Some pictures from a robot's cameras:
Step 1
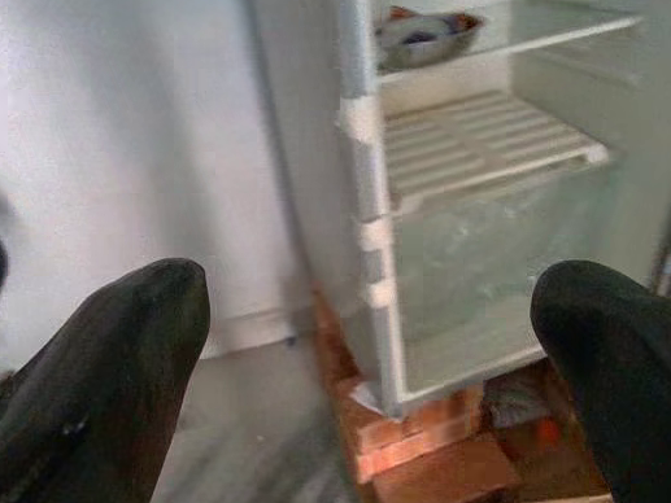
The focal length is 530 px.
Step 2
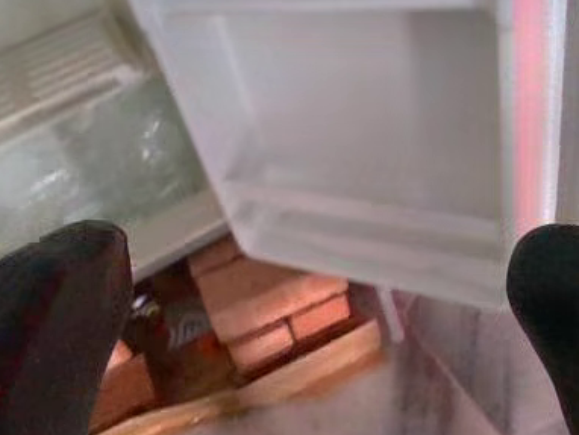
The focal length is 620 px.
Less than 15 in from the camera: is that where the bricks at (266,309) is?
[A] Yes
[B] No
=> [B] No
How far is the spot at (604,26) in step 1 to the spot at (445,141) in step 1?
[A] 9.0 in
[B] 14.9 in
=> [A] 9.0 in
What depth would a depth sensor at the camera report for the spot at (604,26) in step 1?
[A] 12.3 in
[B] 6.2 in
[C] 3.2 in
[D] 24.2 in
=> [D] 24.2 in
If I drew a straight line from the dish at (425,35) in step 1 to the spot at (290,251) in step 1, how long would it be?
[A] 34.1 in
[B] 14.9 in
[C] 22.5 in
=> [C] 22.5 in
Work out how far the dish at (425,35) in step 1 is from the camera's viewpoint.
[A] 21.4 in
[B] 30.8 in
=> [A] 21.4 in
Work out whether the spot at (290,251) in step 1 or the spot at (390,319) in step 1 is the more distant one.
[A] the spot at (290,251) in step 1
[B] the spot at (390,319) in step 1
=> [A] the spot at (290,251) in step 1
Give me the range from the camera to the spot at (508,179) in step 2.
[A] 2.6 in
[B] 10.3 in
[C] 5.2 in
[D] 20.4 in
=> [D] 20.4 in
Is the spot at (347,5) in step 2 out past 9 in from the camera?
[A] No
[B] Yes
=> [B] Yes
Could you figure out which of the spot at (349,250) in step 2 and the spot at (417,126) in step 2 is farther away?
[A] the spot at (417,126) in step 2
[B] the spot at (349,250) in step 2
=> [B] the spot at (349,250) in step 2
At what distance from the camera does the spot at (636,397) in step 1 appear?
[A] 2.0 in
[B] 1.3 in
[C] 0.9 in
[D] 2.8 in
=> [D] 2.8 in
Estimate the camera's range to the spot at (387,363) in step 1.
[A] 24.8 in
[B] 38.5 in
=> [A] 24.8 in
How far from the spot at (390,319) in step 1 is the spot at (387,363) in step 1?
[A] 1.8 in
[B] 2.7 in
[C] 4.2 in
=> [B] 2.7 in
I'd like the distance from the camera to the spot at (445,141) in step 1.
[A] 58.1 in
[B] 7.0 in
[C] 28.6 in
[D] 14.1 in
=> [C] 28.6 in
